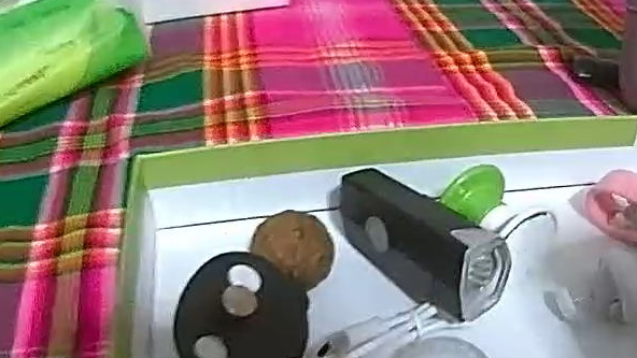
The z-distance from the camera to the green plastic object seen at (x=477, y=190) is 23 cm.
